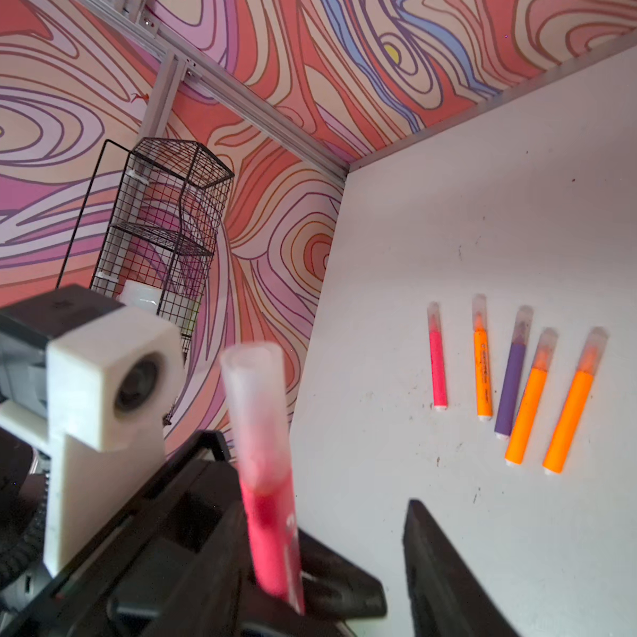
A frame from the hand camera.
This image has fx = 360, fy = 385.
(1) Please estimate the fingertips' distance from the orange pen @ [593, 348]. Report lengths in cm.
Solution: Estimated at 36.0 centimetres.
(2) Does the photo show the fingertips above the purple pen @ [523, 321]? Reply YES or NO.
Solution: NO.
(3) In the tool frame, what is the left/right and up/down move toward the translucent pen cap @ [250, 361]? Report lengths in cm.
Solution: It's 1.6 centimetres left and 3.9 centimetres up in the gripper's frame.
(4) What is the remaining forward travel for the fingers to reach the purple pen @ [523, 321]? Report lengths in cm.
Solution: Approximately 29.0 centimetres.
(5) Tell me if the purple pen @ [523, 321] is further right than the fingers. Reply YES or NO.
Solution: YES
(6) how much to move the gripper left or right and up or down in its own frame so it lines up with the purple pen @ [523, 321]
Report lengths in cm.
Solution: To line the gripper up with the purple pen @ [523, 321] in its own frame, it should move 23.2 centimetres right and 9.7 centimetres down.
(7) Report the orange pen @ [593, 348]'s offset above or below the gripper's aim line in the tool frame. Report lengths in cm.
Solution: The up/down move of the end effector in its own frame that lines it up with the orange pen @ [593, 348] is 9.0 centimetres down.
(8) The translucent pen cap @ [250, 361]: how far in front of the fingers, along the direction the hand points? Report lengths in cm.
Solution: Roughly 1.2 centimetres ahead of the tips.
